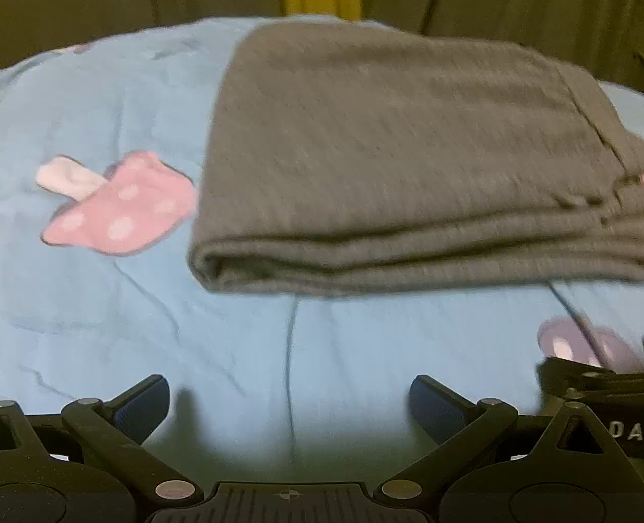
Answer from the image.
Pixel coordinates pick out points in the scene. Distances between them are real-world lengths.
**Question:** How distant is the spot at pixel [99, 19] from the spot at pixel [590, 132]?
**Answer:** The spot at pixel [99, 19] lies at a distance from the spot at pixel [590, 132] of about 147.1 centimeters.

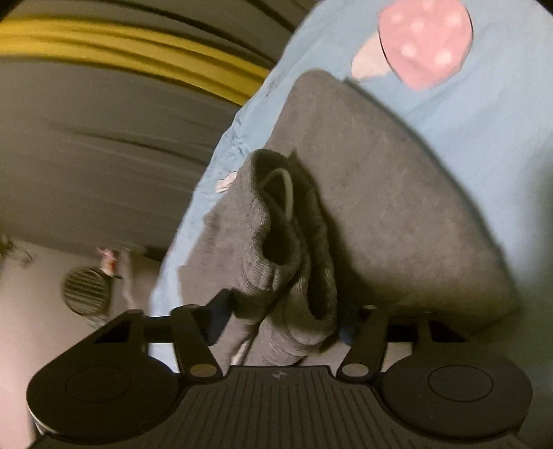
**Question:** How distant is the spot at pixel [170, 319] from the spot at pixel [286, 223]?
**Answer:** The spot at pixel [170, 319] lies at a distance from the spot at pixel [286, 223] of about 7.7 centimeters.

